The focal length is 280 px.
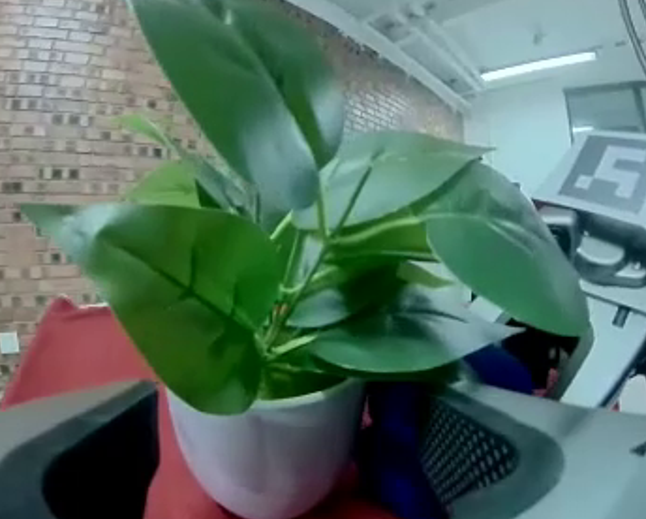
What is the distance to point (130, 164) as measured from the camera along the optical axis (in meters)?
1.16

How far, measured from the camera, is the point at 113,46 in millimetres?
988

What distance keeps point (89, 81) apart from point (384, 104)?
96.58 inches

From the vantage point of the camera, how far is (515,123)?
3.58 meters

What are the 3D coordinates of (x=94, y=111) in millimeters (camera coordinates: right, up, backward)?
(-1073, 695, -999)

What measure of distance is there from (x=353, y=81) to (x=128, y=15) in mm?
1815

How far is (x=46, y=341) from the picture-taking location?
0.24 m

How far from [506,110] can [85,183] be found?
16.398 ft

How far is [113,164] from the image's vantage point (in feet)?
3.61

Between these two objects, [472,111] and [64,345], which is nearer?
[64,345]

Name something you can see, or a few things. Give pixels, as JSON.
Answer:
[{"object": "small white flower pot", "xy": [260, 452]}, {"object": "cloth", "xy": [400, 452]}]

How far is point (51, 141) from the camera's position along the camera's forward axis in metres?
0.89

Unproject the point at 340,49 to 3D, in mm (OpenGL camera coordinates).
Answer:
(191, 1792, -2100)

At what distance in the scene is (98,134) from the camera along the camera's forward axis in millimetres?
1030

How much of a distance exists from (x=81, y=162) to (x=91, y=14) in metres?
0.82

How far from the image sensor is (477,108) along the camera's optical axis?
384.2 centimetres
